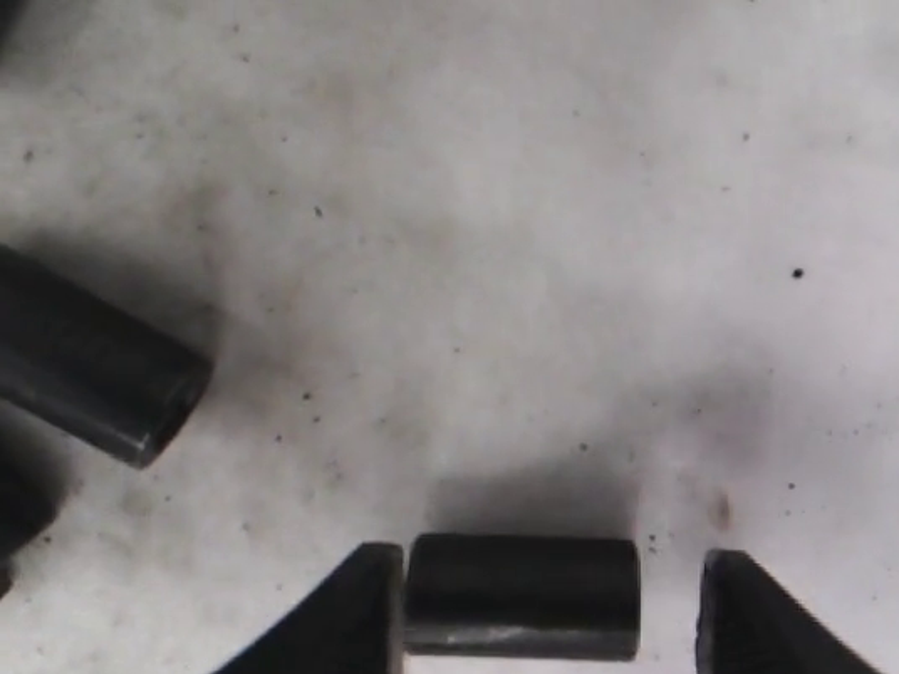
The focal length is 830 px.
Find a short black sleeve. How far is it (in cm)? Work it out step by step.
Location: (522, 596)
Endpoints: (519, 656), (523, 535)
Apparent size = sqrt((523 - 519)^2 + (656 - 535)^2) = 121 px
Real size ≈ 1.7 cm
Depth = focal length * real size / apparent size = 830 * 1.7 / 121 = 11.7 cm
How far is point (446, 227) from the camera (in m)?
0.117
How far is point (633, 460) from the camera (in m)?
0.128
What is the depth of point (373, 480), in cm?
13.0
